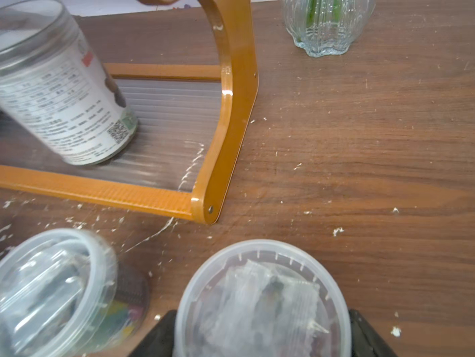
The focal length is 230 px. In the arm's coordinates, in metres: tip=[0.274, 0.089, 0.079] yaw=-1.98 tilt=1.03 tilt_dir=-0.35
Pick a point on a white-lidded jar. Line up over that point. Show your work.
White-lidded jar: at (21, 52)
Where the gripper would land: (271, 335)
Gap right in the picture: about -0.154 m
Gap up in the picture: about 0.144 m
Picture right, in the arm's axes = (cos(yaw), sin(yaw)) = (cos(-1.98), sin(-1.98)) = (-0.398, -0.917)
Picture up, in the arm's axes = (-sin(yaw), cos(yaw)) = (0.917, -0.398)
Move = gap right * picture right + gap up * picture up = -0.154 * (-0.398, -0.917) + 0.144 * (0.917, -0.398) = (0.193, 0.084) m
Goal = tip + move = (0.274, 0.089) + (0.193, 0.084) = (0.467, 0.173) m
Length of the move = sqrt(0.193^2 + 0.084^2) = 0.210 m
Lined up already (within 0.02 m)? 0.210 >= 0.02, so no
